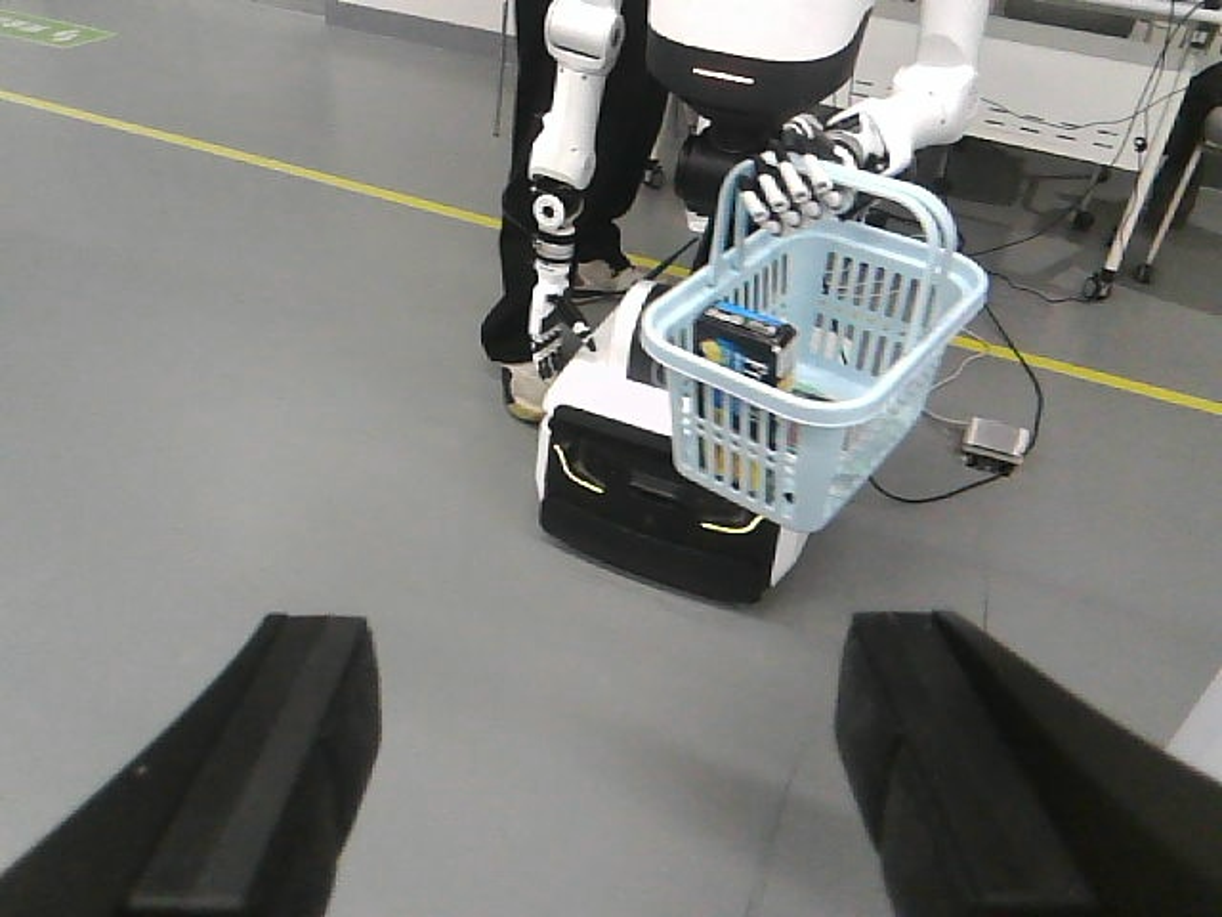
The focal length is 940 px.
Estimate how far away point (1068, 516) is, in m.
1.84
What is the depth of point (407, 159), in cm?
301.7
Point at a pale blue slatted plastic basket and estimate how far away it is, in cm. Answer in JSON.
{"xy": [875, 300], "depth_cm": 102.6}
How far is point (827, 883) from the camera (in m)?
1.19
